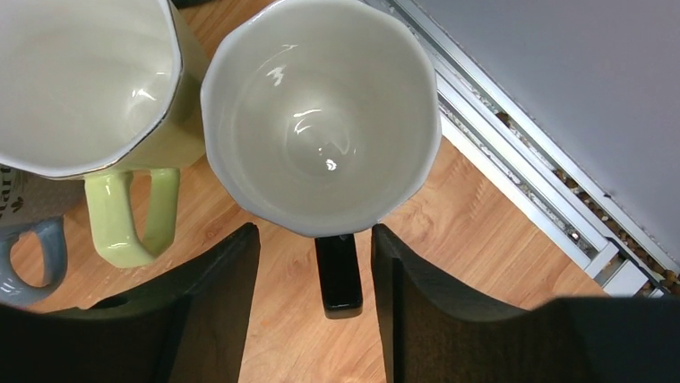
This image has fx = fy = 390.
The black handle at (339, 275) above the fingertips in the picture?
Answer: No
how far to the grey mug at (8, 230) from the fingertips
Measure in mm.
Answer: 140 millimetres
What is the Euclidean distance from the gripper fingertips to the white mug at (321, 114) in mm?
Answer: 46 millimetres
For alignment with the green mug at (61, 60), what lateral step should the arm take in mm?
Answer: Left: 115 millimetres
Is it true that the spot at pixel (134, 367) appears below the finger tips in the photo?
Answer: Yes
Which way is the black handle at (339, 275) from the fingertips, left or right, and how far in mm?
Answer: Right: 9 millimetres
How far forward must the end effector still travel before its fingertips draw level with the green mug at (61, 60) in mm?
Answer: 71 millimetres
